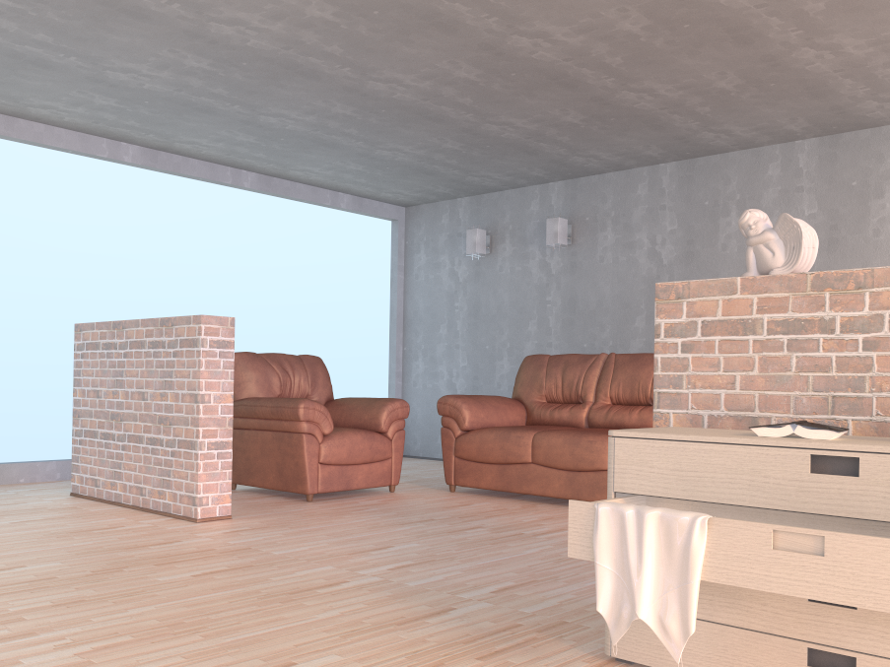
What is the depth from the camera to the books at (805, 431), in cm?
215.7
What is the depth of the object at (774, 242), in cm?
258.7
